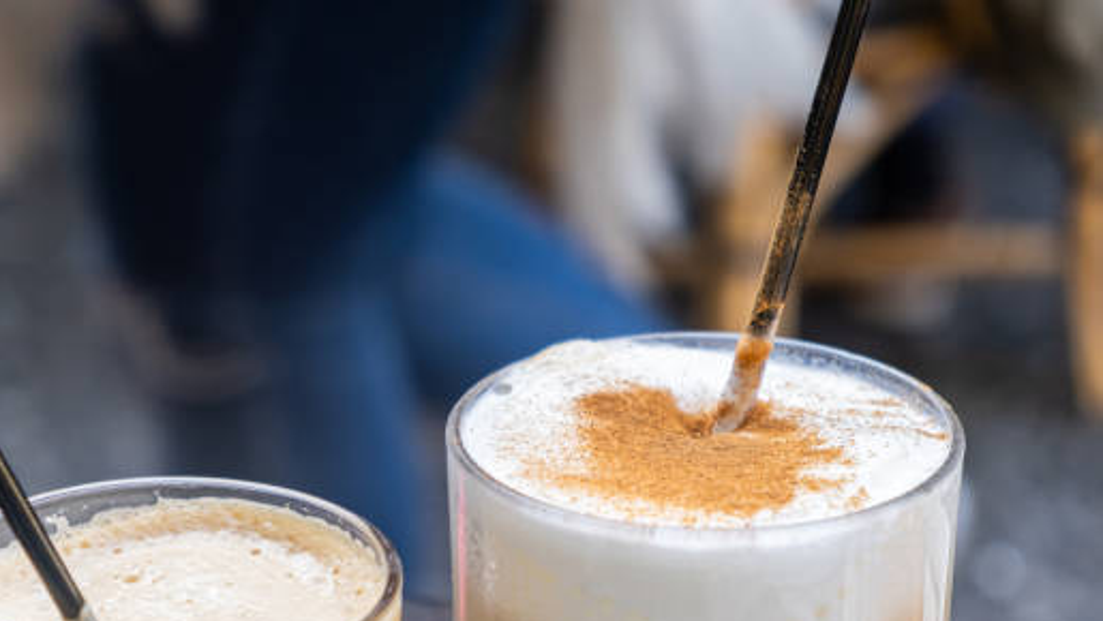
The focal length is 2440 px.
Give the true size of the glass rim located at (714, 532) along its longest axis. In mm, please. 90 mm
